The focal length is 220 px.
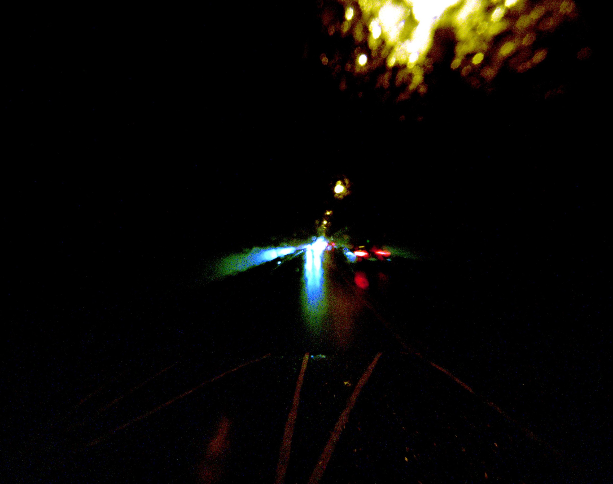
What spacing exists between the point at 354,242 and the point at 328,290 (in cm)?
3104

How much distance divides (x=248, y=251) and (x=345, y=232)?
38.9m

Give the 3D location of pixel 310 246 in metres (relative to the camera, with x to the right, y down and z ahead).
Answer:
(0.56, 0.34, 41.51)

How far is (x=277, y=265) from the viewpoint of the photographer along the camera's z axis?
48.3 feet

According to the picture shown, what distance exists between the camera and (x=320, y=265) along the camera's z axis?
15432 mm

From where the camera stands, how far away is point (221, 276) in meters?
8.49

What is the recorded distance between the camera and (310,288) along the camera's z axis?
7.84 meters

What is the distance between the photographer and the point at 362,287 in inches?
299

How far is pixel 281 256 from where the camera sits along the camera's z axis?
23.5 metres

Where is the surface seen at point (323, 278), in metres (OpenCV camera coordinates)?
(0.72, 1.55, 9.97)

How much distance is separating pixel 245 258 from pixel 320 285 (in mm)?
5676

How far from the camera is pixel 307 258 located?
71.4 ft

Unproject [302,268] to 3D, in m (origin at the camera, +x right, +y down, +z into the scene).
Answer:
(-0.33, 1.52, 13.33)

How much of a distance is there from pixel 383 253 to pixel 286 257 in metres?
13.9

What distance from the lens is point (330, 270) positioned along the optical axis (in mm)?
12570

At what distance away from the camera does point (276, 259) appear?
19.9 m

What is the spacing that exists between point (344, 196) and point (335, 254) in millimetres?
12174
